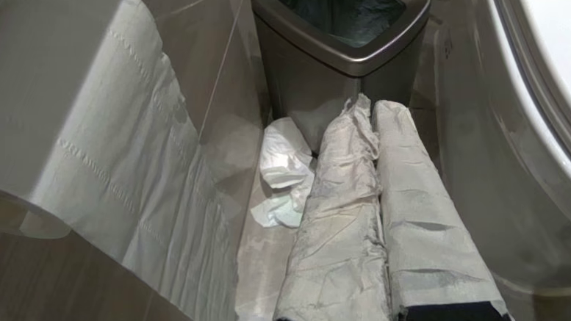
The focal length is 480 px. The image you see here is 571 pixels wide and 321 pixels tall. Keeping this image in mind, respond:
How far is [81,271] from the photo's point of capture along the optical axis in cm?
37.9

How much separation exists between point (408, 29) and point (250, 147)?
0.329 meters

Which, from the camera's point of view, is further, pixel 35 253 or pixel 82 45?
pixel 35 253

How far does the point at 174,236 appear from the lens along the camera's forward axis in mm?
303

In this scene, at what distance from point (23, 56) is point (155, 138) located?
7.9 cm

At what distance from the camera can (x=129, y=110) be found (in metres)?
0.224

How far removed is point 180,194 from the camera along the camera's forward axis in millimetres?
307

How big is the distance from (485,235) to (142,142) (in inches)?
23.29

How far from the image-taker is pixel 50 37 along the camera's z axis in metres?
0.194

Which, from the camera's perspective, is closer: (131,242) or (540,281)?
(131,242)

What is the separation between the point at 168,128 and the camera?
0.892 ft

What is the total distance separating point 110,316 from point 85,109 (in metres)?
0.290

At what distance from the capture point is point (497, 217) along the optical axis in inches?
24.87

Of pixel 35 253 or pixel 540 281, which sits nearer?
pixel 35 253

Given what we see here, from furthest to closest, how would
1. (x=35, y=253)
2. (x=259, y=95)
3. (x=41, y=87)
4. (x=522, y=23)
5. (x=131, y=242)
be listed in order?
(x=259, y=95)
(x=522, y=23)
(x=35, y=253)
(x=131, y=242)
(x=41, y=87)

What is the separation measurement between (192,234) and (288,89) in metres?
0.450

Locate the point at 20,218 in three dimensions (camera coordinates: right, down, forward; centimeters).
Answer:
(-11.1, 2.4, 20.9)

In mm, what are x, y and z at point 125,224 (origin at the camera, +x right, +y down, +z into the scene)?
(-75, 30, 235)

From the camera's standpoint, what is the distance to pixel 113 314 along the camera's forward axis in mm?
434

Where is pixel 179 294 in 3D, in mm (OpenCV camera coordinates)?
(-69, 88, 323)

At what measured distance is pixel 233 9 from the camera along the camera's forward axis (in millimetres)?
647

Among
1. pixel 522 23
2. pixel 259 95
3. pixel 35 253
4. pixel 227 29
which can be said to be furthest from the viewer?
pixel 259 95

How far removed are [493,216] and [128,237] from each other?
0.545m
